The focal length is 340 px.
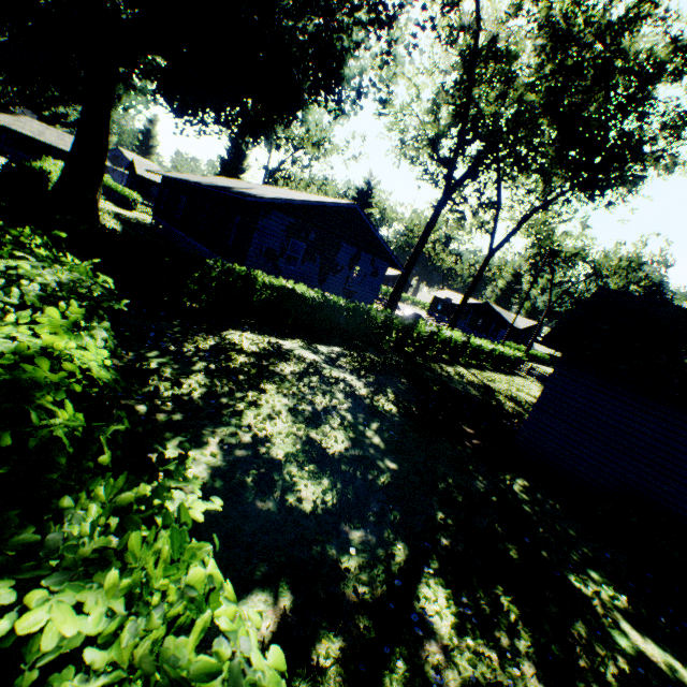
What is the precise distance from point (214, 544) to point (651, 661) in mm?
5881

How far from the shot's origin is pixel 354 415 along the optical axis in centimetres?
845

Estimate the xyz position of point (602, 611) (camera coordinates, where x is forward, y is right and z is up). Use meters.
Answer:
(5.12, 3.86, -3.99)

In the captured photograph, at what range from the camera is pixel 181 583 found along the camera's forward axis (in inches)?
43.9

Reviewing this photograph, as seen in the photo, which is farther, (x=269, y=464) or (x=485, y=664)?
(x=269, y=464)

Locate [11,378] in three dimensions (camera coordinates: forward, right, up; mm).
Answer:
(1555, -1504, -158)

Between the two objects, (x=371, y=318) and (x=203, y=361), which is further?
(x=371, y=318)

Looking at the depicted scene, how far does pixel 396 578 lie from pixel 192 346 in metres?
6.85

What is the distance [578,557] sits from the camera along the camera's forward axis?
6246mm

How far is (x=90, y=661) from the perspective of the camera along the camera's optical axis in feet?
2.21

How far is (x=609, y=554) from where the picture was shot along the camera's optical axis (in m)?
6.78

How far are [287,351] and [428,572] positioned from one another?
7.91 meters

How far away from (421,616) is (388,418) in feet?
17.7

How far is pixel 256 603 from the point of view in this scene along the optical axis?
3.31 metres

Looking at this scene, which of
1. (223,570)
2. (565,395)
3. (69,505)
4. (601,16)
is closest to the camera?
(69,505)

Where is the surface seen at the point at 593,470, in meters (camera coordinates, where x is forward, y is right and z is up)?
(9.12, 6.63, -3.38)

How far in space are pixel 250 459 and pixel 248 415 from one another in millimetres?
1339

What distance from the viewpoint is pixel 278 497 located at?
4785 mm

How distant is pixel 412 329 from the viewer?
774 inches

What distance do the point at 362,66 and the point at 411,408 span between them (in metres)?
16.8

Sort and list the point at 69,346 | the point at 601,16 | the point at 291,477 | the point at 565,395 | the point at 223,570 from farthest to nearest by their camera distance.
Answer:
the point at 601,16 > the point at 565,395 > the point at 291,477 > the point at 223,570 > the point at 69,346

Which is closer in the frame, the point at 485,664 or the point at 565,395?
the point at 485,664

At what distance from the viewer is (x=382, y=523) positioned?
511 centimetres
